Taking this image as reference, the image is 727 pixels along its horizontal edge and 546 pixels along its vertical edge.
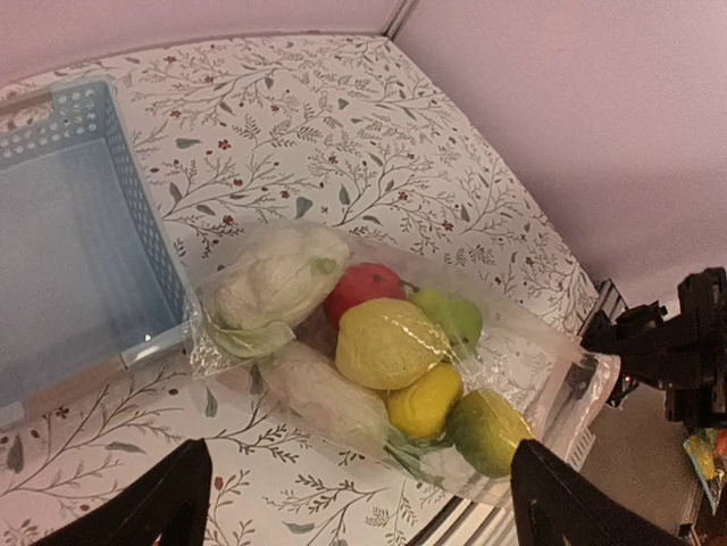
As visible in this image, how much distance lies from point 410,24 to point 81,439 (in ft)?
3.10

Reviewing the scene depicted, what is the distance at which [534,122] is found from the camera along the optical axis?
2.197 ft

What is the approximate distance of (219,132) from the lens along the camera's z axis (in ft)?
1.44

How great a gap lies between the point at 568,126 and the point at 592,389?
23.34 inches

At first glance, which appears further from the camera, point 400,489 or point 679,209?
point 679,209

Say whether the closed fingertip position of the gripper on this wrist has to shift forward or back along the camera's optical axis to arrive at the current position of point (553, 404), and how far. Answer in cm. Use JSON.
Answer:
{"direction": "forward", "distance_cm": 13.1}

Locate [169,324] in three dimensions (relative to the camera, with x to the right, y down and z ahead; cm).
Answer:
(-16.7, 5.0, 31.1)

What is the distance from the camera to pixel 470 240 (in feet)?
1.76

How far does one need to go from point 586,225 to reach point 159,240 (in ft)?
2.36

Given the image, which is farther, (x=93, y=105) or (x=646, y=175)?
(x=646, y=175)

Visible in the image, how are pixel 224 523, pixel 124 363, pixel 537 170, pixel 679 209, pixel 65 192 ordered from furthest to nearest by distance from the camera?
pixel 537 170 → pixel 679 209 → pixel 65 192 → pixel 224 523 → pixel 124 363

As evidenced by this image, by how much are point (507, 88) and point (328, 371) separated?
67.2 centimetres

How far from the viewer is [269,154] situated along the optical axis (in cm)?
45.5

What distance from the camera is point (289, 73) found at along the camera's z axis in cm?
55.1

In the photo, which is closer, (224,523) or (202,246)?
(224,523)

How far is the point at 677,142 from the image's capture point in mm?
481

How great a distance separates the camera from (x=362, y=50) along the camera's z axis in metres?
0.68

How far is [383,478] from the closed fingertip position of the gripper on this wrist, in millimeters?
277

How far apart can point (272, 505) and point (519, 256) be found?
1.600ft

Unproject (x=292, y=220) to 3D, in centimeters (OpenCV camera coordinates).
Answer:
(-7.4, -5.3, 42.3)

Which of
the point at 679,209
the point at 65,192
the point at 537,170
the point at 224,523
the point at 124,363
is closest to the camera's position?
the point at 124,363

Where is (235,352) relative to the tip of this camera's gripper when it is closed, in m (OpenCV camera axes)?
(-0.089, 0.008, 0.170)

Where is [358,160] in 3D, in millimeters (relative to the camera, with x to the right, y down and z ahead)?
(-2, -145, 515)

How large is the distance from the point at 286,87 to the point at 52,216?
37.4 cm

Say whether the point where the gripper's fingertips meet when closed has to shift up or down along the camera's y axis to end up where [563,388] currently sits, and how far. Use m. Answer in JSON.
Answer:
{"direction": "down", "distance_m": 0.027}

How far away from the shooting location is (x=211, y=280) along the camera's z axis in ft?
0.90

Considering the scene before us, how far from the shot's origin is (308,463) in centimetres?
30.9
